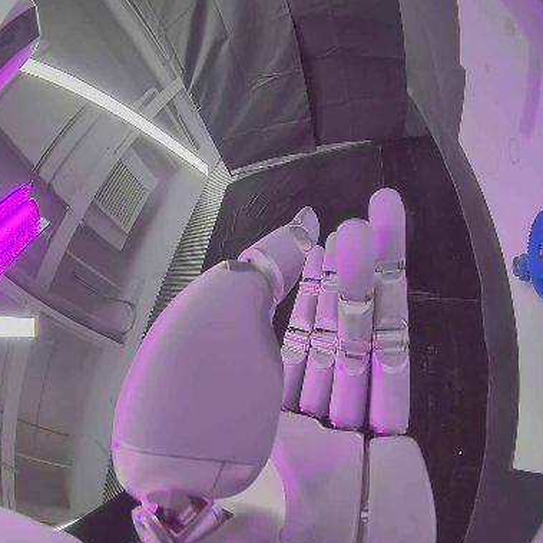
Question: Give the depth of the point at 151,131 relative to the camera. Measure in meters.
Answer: 1.063 meters

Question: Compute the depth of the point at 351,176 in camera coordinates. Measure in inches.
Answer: 35.8 inches

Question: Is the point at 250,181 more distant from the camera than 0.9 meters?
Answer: yes

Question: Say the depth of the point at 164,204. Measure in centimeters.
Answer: 156.3 centimeters

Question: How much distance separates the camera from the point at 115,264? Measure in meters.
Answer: 1.197 meters

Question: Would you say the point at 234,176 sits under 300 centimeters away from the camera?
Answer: yes

